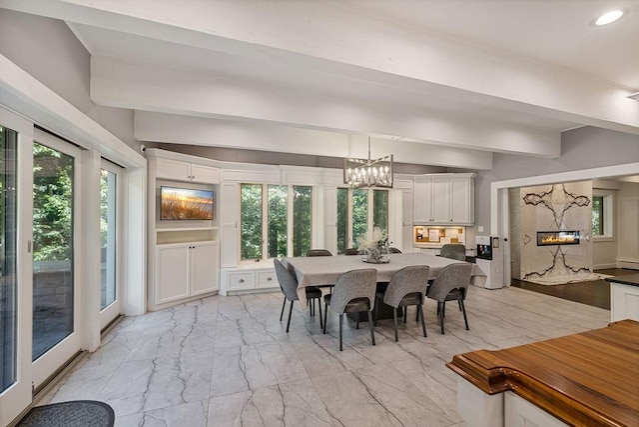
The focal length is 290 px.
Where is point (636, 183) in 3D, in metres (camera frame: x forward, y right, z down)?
(8.20, 8.94, -0.85)

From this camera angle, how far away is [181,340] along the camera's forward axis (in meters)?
3.40

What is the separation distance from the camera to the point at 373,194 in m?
6.73

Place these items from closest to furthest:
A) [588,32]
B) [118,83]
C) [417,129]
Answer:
[588,32] < [118,83] < [417,129]

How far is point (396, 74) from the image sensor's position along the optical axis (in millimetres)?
2203

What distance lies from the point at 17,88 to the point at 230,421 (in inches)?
99.7

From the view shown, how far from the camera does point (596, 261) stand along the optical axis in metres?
8.40

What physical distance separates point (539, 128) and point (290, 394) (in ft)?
18.4

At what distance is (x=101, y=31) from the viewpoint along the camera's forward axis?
239cm

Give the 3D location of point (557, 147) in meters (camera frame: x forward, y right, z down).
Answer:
(5.16, 4.23, -1.17)

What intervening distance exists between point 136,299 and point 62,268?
1.70 m

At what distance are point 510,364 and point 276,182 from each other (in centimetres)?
524

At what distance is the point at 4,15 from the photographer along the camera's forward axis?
1.74 meters

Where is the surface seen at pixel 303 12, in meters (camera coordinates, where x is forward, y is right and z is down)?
(1.92, -0.11, -1.33)

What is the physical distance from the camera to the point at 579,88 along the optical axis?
9.89 ft

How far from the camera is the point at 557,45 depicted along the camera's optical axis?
245cm

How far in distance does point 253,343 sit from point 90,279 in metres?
1.83

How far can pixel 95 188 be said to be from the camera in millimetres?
3062

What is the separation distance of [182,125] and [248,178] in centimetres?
164

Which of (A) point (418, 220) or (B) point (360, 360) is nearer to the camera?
(B) point (360, 360)

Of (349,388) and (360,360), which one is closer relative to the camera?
(349,388)

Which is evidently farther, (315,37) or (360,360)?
(360,360)

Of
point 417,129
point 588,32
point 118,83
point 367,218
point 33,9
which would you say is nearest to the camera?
point 33,9
